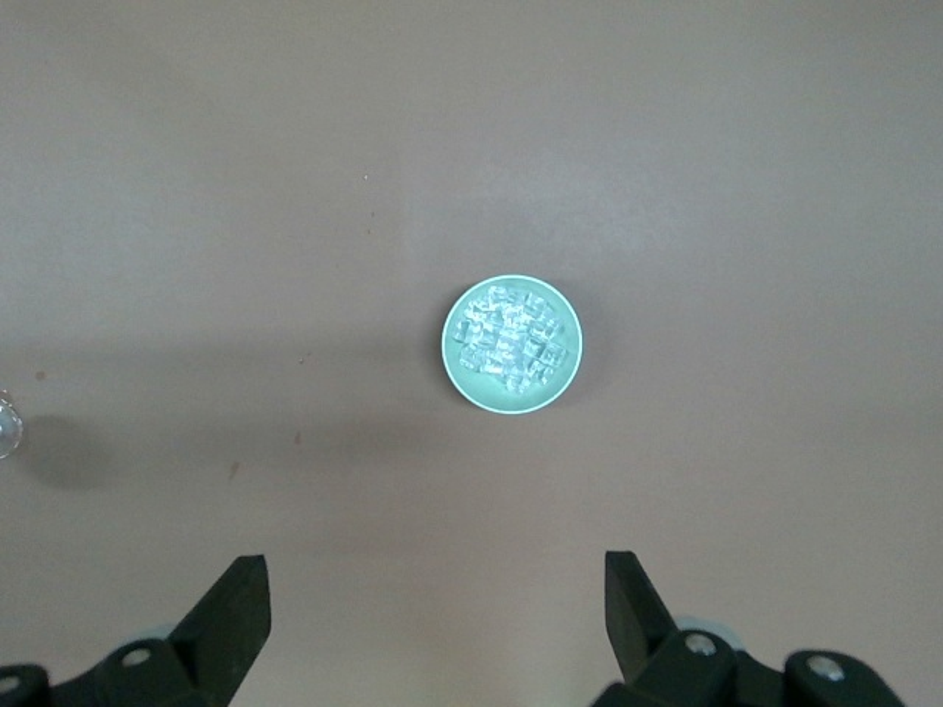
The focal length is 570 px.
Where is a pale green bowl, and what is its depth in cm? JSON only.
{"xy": [482, 389], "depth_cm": 57.1}
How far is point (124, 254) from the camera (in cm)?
58.4
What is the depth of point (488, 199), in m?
0.57
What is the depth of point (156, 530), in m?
0.63
